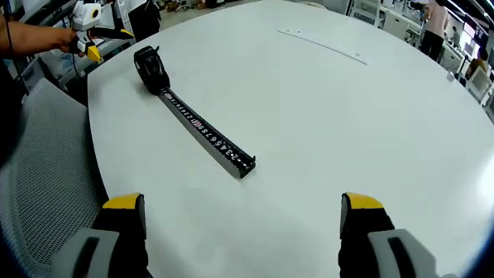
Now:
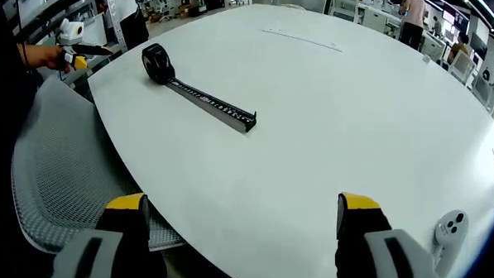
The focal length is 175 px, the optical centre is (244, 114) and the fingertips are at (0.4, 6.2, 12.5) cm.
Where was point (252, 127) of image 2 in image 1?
[249, 171]
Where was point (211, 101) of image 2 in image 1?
[204, 128]
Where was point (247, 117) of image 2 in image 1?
[245, 159]
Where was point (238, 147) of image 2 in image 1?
[232, 194]
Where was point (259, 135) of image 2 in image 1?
[257, 183]
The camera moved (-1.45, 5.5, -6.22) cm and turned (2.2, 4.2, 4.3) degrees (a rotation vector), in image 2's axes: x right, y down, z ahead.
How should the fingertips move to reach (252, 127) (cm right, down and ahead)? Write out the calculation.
Same point in image 1: (249, 171)
Lens distortion: small
Without the rotation = (249, 171) rotated by (-2.2, -4.2, -4.3) degrees = (241, 178)
Parallax in y = 178 - 127 = 51 px
Pixels from centre = 178 - 114 = 64 px
Depth = (focal length * move down - pixels from centre * move ahead) / parallax = (175 * 5.5 - 64 * (-6.22)) / 51 = (962.5 - (-398.08)) / 51 = 1360.58 / 51 = 26.7 cm
Right of the camera = (x - centre x) * depth / focal length = (252 - 244) * 26.7 / 175 = 1.2 cm
Down from the camera = (y - centre y) * depth / focal length = (127 - 114) * 26.7 / 175 = 2.0 cm
Offset = (right, down, depth) - fingertips = (1.2, 2.0, 26.7) - (0.4, 6.2, 12.5) = (0.8, -4.2, 14.2) cm
Between the fingers? no
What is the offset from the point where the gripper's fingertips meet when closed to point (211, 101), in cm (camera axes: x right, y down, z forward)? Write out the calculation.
Same point in image 1: (204, 128)
Lens distortion: small
Without the rotation = (204, 128) rotated by (-2.2, -4.2, -4.3) degrees = (192, 139)
Parallax in y = 139 - 101 = 38 px
Pixels from centre = 139 - 114 = 25 px
Depth = (focal length * move down - pixels from centre * move ahead) / parallax = (175 * 5.5 - 25 * (-6.22)) / 38 = (962.5 - (-155.5)) / 38 = 1118 / 38 = 29.4 cm
Right of the camera = (x - centre x) * depth / focal length = (211 - 244) * 29.4 / 175 = -5.5 cm
Down from the camera = (y - centre y) * depth / focal length = (101 - 114) * 29.4 / 175 = -2.2 cm
Offset = (right, down, depth) - fingertips = (-5.5, -2.2, 29.4) - (0.4, 6.2, 12.5) = (-5.9, -8.4, 16.9) cm
Between the fingers? no
